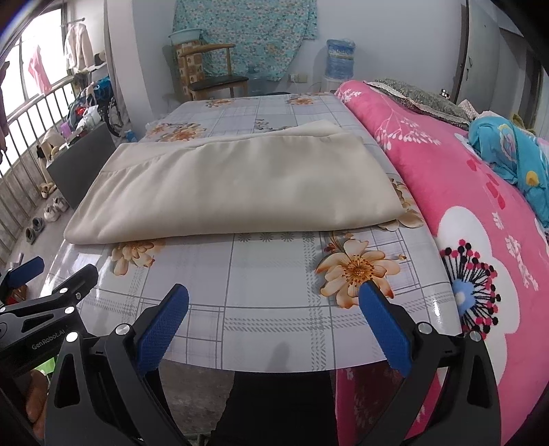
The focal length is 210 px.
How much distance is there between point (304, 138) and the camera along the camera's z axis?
0.299 metres

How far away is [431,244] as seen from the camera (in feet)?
0.671

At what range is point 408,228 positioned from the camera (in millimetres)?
222

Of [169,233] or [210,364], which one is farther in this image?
[169,233]

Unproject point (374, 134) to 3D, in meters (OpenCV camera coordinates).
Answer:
(0.243, -0.220, 0.423)

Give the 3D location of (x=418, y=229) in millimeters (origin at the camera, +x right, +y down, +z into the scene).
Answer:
(183, 3, 219)

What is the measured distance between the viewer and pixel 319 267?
0.213m

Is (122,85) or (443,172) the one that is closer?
(443,172)

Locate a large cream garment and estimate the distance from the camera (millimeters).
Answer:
(240, 192), 231 millimeters

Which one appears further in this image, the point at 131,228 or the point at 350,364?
the point at 131,228

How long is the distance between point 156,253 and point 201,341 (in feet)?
0.400

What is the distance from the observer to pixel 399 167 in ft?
1.073

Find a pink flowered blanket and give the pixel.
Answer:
[480,213]

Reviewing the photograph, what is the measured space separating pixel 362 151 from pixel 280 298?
245 mm

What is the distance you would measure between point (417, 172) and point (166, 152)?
0.422 m

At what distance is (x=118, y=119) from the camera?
1.465 m

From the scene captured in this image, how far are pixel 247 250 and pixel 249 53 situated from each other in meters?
2.035

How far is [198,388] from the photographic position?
550mm

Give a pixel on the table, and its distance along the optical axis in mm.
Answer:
(275, 295), 194 mm

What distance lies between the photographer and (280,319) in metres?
0.178
